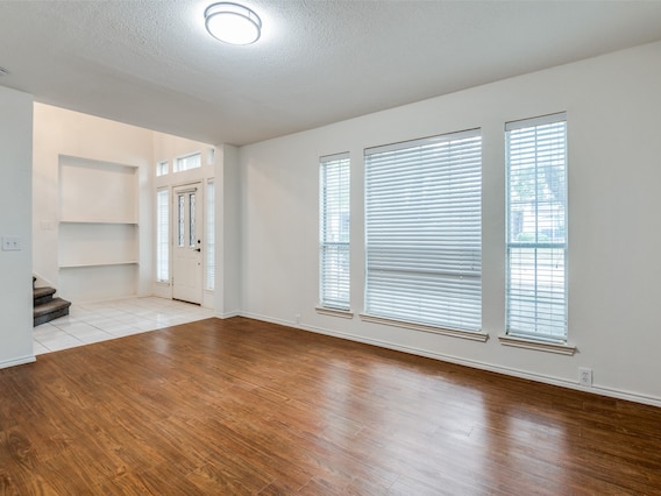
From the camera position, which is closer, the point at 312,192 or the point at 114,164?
the point at 312,192

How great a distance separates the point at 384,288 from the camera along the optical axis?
13.0 ft

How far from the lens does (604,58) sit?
2.67 metres

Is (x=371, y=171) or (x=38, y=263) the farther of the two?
(x=38, y=263)

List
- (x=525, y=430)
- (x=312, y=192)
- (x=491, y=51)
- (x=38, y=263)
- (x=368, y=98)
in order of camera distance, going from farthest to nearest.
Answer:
(x=38, y=263), (x=312, y=192), (x=368, y=98), (x=491, y=51), (x=525, y=430)

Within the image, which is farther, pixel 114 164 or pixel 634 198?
pixel 114 164

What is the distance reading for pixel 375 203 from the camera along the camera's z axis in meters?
4.01

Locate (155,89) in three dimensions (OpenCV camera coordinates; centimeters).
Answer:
(-166, -150, 328)

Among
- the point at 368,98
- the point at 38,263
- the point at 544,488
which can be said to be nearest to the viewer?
the point at 544,488

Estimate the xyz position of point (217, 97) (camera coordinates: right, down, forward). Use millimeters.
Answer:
(-1145, -1524, 3491)

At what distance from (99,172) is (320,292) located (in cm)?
517

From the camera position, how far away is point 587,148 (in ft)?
8.97

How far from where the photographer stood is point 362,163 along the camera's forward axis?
4.07 meters

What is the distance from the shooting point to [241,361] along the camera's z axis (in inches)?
138

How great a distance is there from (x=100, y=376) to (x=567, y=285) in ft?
13.6

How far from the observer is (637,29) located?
234 cm

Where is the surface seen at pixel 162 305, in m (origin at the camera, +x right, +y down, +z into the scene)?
(-3.07, 1.05, 6.33)

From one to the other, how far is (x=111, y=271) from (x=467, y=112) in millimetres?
6931

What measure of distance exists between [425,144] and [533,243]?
4.72 feet

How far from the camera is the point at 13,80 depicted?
3136mm

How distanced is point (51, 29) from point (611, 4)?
362 centimetres

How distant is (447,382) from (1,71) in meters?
4.65

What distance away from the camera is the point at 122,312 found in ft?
18.8
